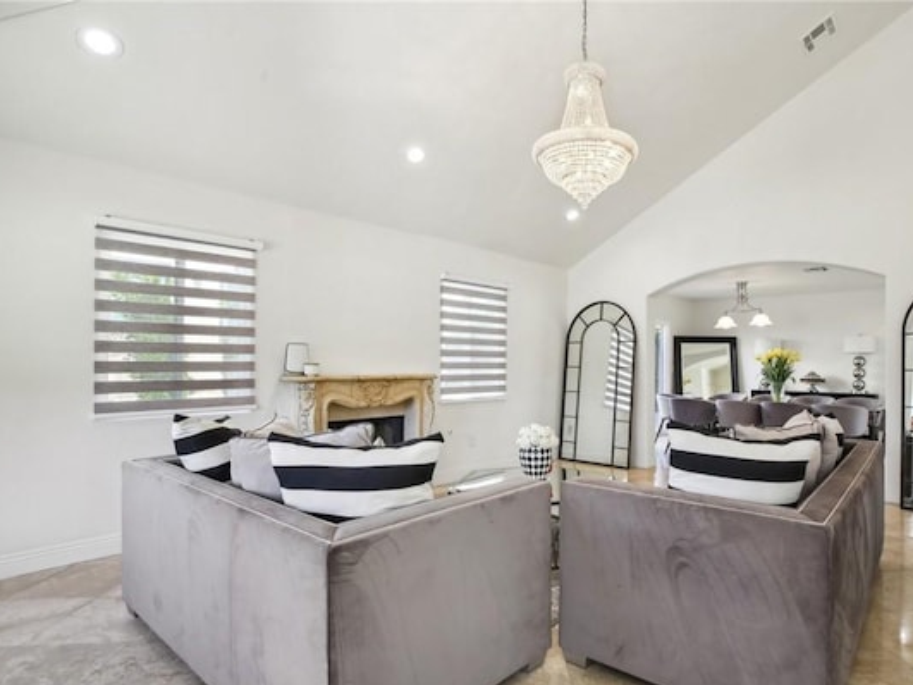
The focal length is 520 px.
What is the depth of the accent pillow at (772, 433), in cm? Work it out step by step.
Edges: (734, 435), (821, 431)
Physical size ≈ 38.4 cm
Apparent size = √((821 − 734)² + (435 − 431)²) = 87 px
Depth = focal length × physical size / apparent size = 520 × 38.4 / 87 = 229.5 cm
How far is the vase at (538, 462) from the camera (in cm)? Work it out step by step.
Edges: (519, 462), (553, 462)
Physical size ≈ 23.5 cm
Apparent size = 553 − 519 = 34 px
Depth = focal length × physical size / apparent size = 520 × 23.5 / 34 = 359.4 cm
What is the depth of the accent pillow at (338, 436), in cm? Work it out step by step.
Edges: (306, 439), (374, 432)
Physical size ≈ 26.2 cm
Apparent size = √((374 − 306)² + (439 − 432)²) = 68 px
Depth = focal length × physical size / apparent size = 520 × 26.2 / 68 = 200.4 cm
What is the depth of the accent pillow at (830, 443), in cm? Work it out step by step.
Edges: (821, 415), (824, 478)
Physical size ≈ 28.4 cm
Apparent size = √((824 − 821)² + (478 − 415)²) = 63 px
Depth = focal length × physical size / apparent size = 520 × 28.4 / 63 = 234.4 cm
